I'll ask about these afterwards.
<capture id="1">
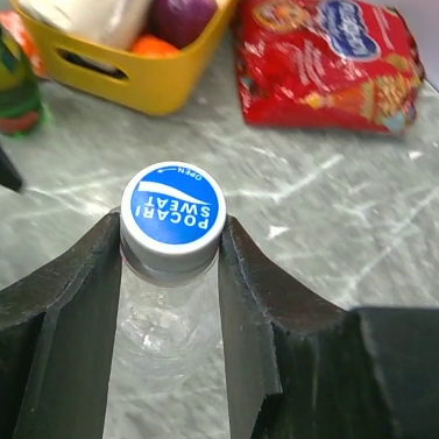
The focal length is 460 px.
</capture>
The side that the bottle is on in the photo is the left.
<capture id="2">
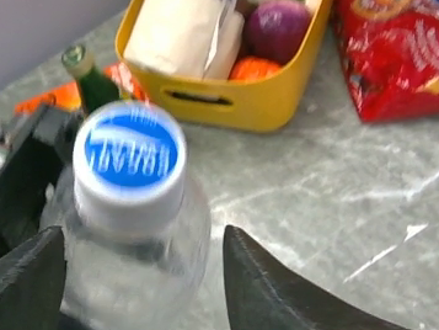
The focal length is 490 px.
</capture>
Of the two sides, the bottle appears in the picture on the left.
